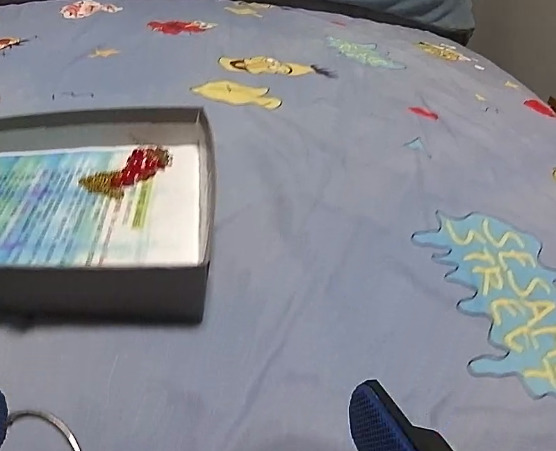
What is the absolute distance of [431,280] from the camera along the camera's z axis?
25.3cm

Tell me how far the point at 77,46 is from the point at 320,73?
15.13 inches

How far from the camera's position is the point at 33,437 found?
135mm

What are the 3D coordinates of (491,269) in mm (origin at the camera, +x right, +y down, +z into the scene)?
(151, 26, 272)

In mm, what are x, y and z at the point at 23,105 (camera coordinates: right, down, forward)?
(-271, -142, 400)

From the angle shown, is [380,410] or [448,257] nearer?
[380,410]

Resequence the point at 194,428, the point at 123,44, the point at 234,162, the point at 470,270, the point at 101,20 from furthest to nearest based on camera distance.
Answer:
1. the point at 101,20
2. the point at 123,44
3. the point at 234,162
4. the point at 470,270
5. the point at 194,428

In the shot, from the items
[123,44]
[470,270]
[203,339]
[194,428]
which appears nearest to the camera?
[194,428]

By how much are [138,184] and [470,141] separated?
14.72 inches

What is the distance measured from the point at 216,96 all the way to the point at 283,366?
331mm

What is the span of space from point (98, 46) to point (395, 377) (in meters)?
0.640

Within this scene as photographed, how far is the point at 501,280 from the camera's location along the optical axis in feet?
0.872

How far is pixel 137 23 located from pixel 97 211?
0.634 meters

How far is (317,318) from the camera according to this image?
0.215 m

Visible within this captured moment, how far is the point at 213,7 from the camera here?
93.1 centimetres

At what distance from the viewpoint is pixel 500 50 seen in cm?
224.1

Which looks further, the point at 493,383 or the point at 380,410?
the point at 493,383

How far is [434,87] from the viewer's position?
614mm

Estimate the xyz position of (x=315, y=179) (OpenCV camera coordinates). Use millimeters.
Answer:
(29, -35, 325)

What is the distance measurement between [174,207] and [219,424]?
0.153 m

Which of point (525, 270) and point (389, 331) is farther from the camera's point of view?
point (525, 270)

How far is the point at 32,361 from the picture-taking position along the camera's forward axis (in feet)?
0.535

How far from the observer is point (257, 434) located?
154mm
